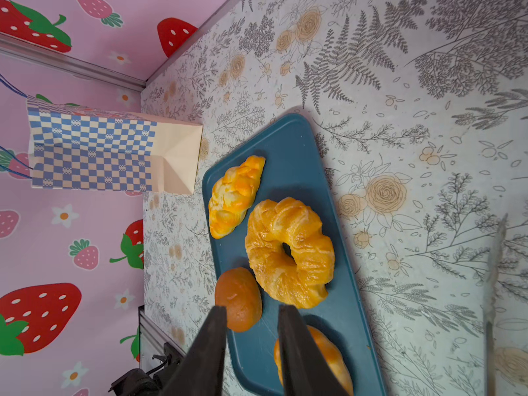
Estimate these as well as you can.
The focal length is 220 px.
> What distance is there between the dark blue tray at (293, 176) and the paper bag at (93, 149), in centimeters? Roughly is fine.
35 centimeters
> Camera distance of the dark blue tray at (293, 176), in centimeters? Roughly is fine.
33 centimeters
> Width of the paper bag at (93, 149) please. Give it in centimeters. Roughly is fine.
13 centimeters
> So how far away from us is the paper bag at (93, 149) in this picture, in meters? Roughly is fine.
0.39 meters
